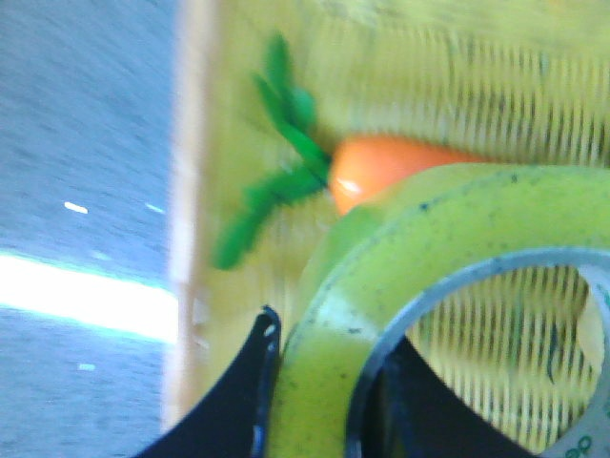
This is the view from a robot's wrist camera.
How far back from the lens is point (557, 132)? 24.4 centimetres
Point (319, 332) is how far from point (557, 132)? 21.7 centimetres
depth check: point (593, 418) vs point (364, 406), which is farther point (593, 418)
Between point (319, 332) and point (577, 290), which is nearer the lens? point (319, 332)
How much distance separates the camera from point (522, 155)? 24.3 centimetres
